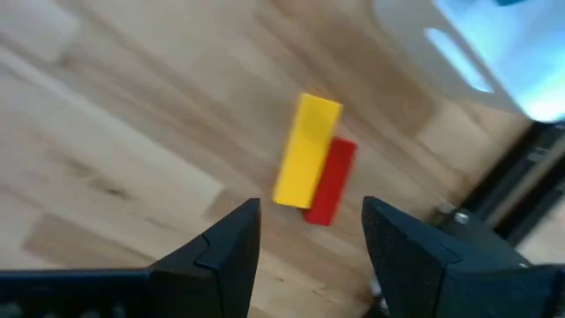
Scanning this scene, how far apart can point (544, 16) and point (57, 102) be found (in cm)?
39.1

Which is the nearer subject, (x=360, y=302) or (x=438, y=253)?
(x=438, y=253)

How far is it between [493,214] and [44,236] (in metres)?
0.400

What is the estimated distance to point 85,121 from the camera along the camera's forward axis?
21.0 centimetres

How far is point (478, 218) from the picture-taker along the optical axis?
0.896ft

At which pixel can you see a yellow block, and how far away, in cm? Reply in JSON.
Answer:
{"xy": [307, 150], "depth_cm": 23.2}

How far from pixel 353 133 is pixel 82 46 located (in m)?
0.213

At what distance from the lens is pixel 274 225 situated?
0.261m

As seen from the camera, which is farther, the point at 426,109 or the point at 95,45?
the point at 426,109

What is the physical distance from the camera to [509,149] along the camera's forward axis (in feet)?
0.914

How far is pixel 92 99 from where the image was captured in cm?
20.6

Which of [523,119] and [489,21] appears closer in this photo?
[489,21]

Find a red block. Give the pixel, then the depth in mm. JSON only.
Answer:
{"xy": [330, 182], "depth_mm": 240}

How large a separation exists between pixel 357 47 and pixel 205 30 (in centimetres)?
11.7

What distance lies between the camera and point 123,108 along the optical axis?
21.2cm

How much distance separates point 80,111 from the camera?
8.18 inches

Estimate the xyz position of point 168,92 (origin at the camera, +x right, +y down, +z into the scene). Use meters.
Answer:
(-0.090, -0.051, 0.214)

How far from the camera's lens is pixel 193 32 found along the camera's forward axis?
205 mm

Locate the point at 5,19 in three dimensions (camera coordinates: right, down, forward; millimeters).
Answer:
(-184, -91, 186)
